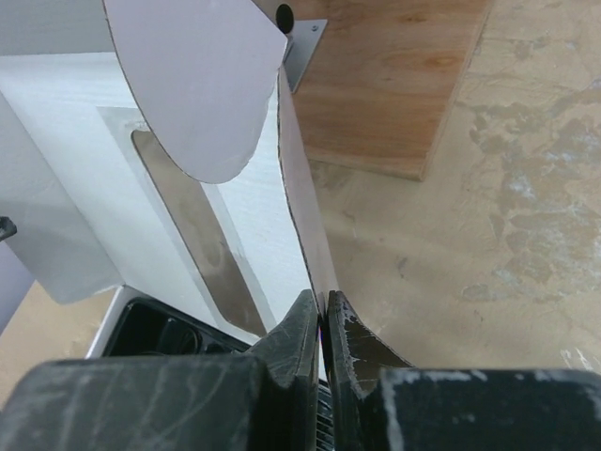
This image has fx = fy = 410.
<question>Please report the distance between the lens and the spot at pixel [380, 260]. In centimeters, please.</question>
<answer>Looks like 33.5cm.</answer>
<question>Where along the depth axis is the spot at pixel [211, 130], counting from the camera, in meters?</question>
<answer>About 0.117m from the camera.</answer>
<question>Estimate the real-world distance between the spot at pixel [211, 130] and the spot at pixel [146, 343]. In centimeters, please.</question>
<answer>Somewhere around 28.0cm.</answer>
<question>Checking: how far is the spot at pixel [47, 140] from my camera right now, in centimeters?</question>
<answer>About 28.2cm.</answer>
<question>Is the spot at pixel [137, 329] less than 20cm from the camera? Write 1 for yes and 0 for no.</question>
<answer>0</answer>
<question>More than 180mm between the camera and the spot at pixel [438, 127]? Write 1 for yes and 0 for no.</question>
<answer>1</answer>
